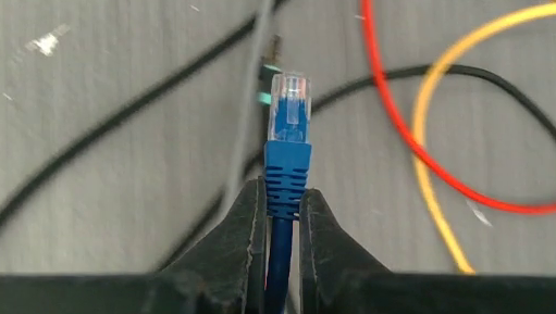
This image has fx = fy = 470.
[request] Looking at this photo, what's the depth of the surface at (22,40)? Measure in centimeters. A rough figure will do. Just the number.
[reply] 25
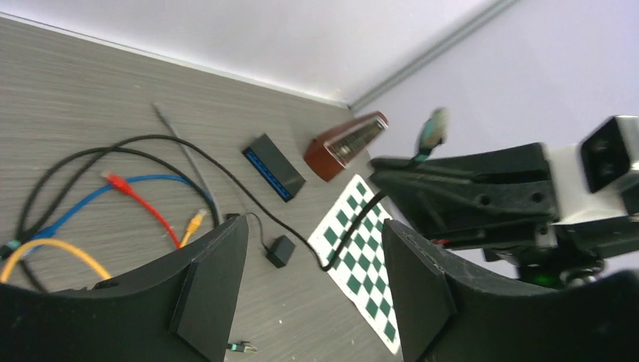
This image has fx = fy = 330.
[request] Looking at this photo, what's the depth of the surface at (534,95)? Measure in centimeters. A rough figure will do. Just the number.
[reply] 79
